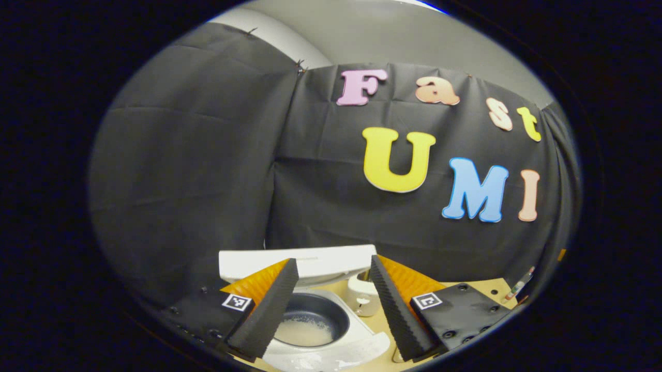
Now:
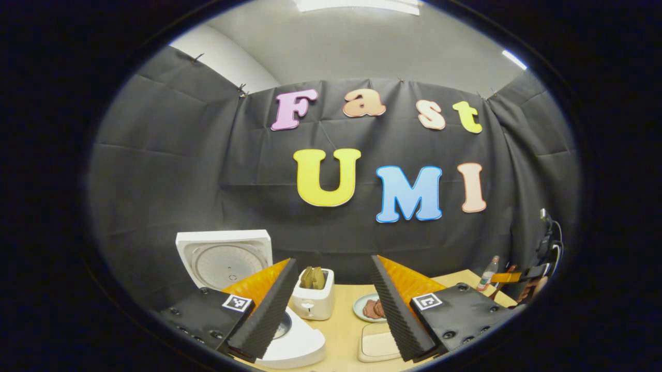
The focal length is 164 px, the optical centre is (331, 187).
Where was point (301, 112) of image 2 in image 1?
[370, 90]
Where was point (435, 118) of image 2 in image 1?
[503, 118]
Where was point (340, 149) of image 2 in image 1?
[414, 132]
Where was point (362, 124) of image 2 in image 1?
[436, 111]
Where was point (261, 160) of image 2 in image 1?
[325, 135]
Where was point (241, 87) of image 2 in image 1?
[299, 62]
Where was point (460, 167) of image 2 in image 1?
[523, 173]
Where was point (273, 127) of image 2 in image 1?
[339, 102]
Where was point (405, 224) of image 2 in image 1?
[467, 223]
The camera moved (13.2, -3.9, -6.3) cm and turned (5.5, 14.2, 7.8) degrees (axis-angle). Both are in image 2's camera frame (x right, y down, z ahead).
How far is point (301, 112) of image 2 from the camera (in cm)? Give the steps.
In image 1: (370, 90)
Lens distortion: too large to triangulate
Depth ≈ 92.5 cm
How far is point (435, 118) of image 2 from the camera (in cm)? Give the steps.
In image 1: (503, 118)
Lens distortion: too large to triangulate
Depth ≈ 75.4 cm
